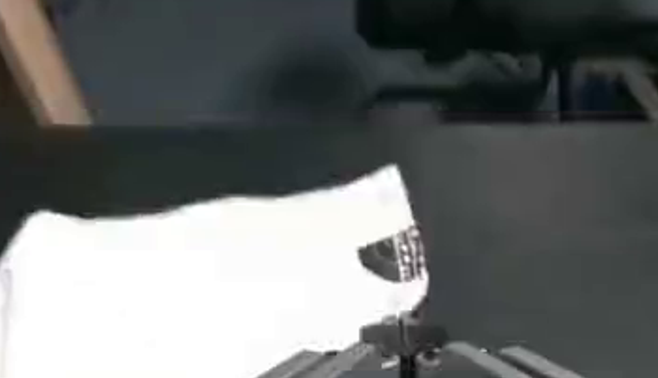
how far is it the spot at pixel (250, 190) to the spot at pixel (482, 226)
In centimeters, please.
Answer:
12.4 centimeters
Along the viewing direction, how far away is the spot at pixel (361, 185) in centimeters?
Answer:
32.4 centimeters
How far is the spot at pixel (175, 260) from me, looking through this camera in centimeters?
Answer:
29.4 centimeters
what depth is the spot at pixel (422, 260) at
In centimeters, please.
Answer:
27.5 centimeters
